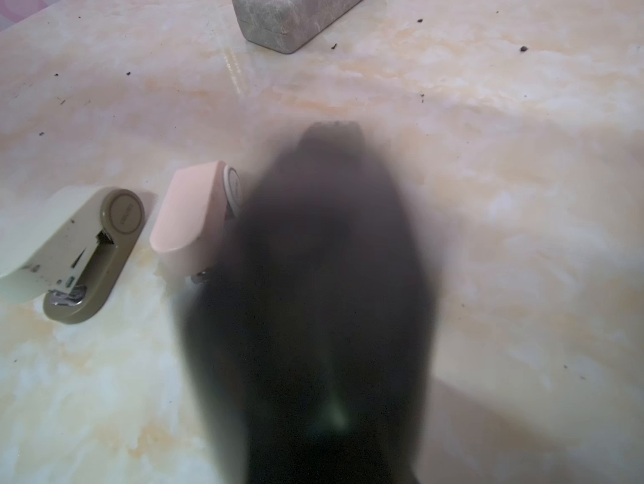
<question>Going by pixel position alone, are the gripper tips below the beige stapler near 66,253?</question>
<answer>yes</answer>
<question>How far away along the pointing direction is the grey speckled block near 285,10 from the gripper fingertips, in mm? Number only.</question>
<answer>210</answer>
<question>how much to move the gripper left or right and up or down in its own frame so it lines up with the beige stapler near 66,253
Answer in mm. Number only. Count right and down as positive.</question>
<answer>[-119, -22]</answer>
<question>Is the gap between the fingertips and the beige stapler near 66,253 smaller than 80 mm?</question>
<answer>no</answer>
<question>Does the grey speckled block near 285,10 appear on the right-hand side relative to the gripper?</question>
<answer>no</answer>
